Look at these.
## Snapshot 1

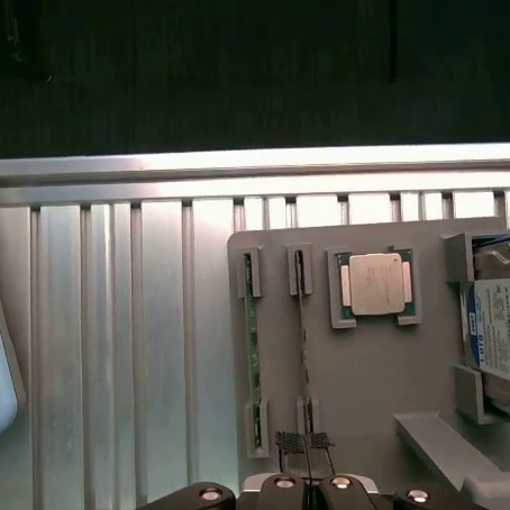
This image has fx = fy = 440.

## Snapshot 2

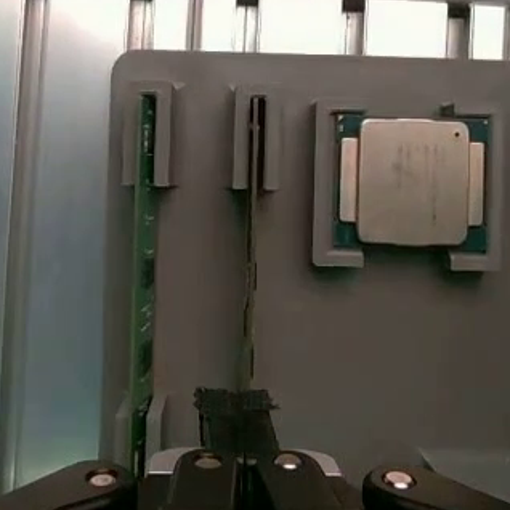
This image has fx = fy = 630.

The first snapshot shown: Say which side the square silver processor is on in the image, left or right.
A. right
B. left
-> A.
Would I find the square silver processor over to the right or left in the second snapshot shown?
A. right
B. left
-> A.
